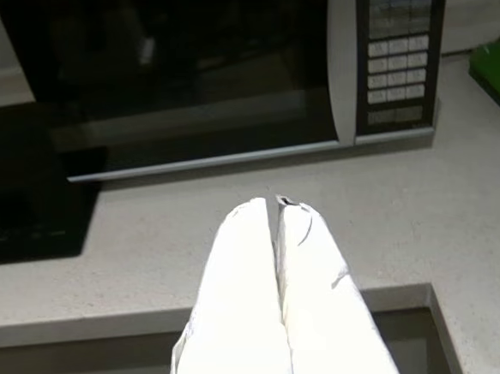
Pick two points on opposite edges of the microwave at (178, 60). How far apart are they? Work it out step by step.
Real span: about 48.3 cm
Edge pixels: (18, 60), (438, 60)
Span in pixels = 438 - 18 = 420 px
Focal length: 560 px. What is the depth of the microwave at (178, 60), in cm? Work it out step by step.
Depth = focal length * real span / span in pixels = 560 * 48.3 / 420 = 64.4 cm
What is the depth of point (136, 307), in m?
0.608
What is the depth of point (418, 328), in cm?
62.7
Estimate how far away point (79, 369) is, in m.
0.713
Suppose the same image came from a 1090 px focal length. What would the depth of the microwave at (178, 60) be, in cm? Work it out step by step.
Depth = focal length * real span / span in pixels = 1090 * 48.3 / 420 = 125.3 cm
